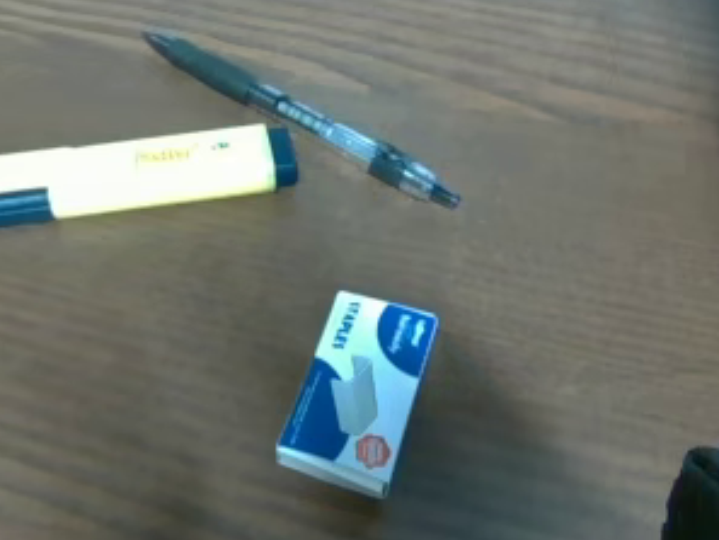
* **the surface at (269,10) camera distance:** 33.1 cm
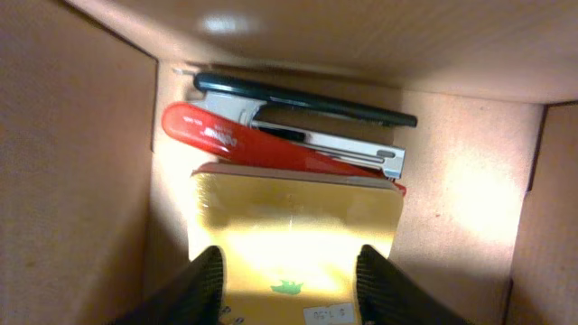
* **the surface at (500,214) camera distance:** 14.2 cm
